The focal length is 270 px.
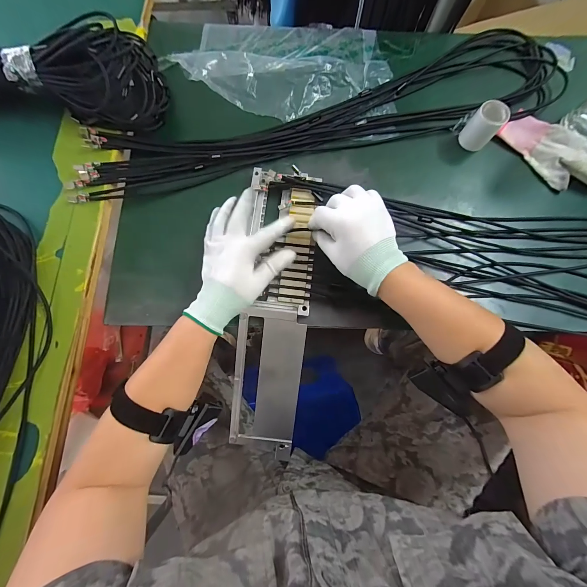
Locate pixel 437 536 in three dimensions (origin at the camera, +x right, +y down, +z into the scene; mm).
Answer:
(121, 204, 228)

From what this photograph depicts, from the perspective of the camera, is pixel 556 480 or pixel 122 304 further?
pixel 122 304

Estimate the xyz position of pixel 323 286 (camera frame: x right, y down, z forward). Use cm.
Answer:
(4.0, -1.0, 36.2)

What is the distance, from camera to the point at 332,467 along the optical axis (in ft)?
1.400

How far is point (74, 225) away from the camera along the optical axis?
1.188 ft

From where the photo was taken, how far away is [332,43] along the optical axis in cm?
44.9

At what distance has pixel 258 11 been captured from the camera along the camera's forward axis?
39.86 inches

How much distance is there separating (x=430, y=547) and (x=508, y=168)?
0.516 m

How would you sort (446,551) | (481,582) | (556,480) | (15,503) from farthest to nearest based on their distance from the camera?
(15,503)
(556,480)
(446,551)
(481,582)

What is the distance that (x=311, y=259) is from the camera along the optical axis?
1.217ft

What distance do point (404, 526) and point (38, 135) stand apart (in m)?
0.693

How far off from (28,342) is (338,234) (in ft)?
1.276

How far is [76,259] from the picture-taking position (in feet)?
1.169

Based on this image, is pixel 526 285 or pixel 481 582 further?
pixel 526 285

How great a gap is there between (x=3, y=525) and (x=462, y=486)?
0.526 m

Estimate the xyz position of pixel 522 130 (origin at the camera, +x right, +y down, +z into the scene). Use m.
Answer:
(0.354, -0.252, 0.420)

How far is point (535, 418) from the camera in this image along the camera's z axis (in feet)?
0.891

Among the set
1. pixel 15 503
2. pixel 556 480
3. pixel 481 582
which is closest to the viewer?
pixel 481 582

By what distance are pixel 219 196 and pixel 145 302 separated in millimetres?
176

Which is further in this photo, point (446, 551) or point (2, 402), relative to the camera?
point (2, 402)

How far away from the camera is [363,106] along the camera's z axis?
42.9 centimetres

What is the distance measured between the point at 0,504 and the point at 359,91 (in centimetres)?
70.6

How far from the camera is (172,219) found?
37.3 cm
